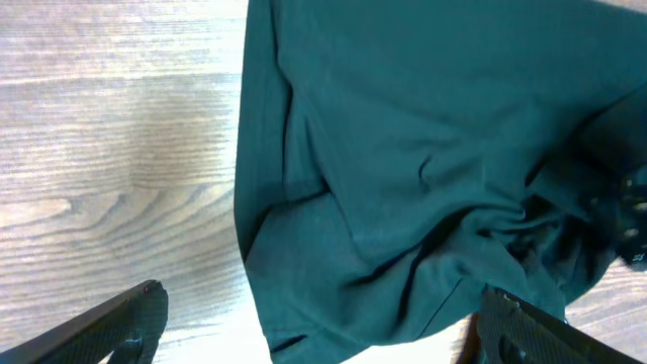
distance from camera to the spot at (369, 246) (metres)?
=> Roughly 0.311 m.
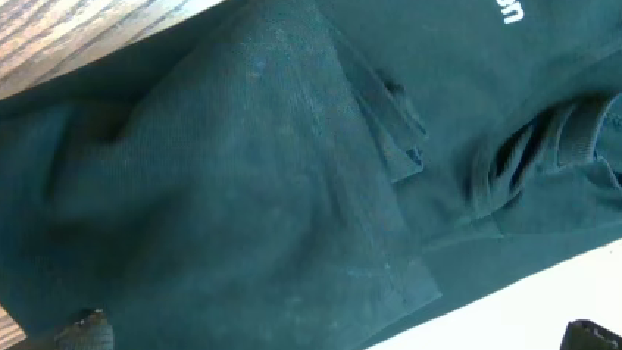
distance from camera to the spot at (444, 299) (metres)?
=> Roughly 0.268 m.
